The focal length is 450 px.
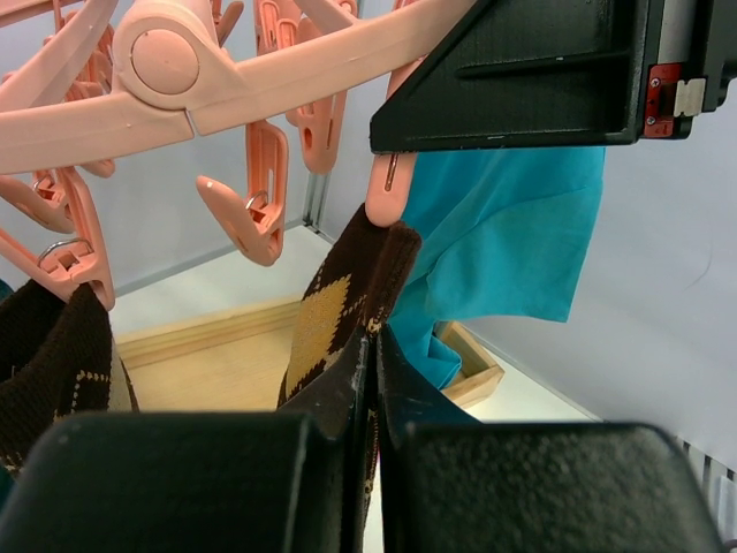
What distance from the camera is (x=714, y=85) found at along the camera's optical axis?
0.116 metres

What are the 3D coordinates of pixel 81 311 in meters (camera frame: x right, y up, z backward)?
(-0.111, -0.013, -0.169)

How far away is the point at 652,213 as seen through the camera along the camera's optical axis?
564 millimetres

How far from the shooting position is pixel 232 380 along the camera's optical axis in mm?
548

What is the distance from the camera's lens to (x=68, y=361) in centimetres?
16.6

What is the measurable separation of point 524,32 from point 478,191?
0.269m

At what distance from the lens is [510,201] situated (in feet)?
1.276

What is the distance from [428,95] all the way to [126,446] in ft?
0.450

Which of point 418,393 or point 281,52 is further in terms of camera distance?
point 281,52

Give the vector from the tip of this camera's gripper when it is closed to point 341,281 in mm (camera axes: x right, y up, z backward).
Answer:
(-12, 17, -32)

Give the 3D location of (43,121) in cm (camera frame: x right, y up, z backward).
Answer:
(-8.8, 4.2, -11.8)

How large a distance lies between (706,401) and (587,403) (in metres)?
0.154

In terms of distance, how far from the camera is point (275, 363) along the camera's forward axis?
583 millimetres

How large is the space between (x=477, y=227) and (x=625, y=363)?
1.316ft

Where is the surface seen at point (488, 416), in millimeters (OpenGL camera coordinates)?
(153, -186, -607)

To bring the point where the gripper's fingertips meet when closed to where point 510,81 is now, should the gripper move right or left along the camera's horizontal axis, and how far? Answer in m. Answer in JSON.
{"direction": "right", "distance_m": 0.043}

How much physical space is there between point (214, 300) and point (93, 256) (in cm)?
50.2

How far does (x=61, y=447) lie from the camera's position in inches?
1.30

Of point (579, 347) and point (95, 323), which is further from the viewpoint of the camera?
point (579, 347)

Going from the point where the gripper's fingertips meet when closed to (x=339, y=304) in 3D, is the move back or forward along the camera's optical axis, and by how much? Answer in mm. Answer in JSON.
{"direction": "forward", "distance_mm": 29}

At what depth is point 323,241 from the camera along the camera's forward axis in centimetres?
84.3

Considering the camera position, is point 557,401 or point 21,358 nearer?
point 21,358

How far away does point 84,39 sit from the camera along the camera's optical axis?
0.137 m

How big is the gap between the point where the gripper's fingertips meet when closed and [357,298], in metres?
0.023

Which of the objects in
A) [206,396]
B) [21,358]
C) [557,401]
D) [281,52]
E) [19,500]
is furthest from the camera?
[557,401]

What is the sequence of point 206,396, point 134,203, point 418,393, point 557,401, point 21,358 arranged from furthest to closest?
point 557,401 > point 134,203 > point 206,396 > point 21,358 > point 418,393
